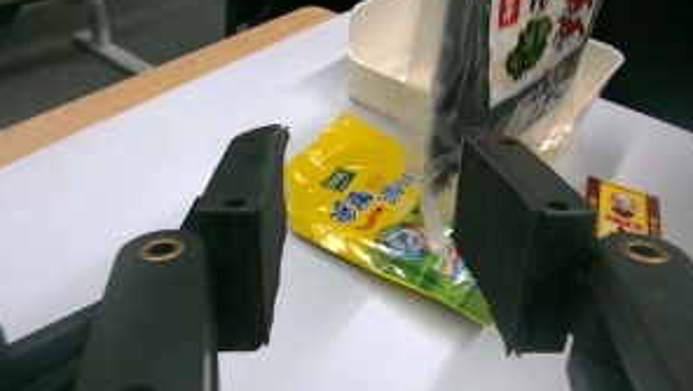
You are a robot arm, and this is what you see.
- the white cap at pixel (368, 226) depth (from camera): No white cap in this image.
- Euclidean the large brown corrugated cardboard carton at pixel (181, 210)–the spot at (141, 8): No large brown corrugated cardboard carton visible.
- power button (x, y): Not in view.
